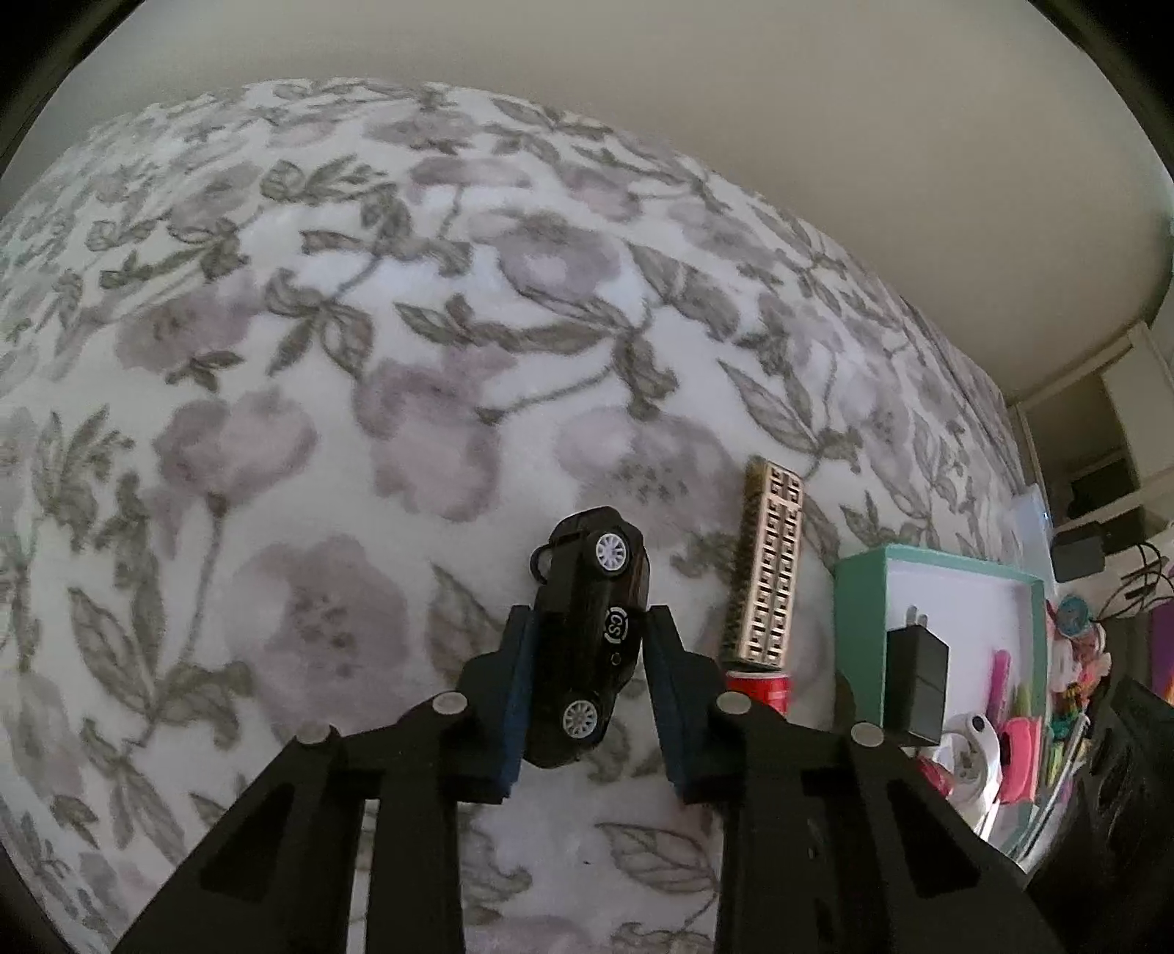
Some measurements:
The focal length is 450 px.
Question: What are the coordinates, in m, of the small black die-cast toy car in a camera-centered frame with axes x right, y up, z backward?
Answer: (0.002, -0.014, -0.107)

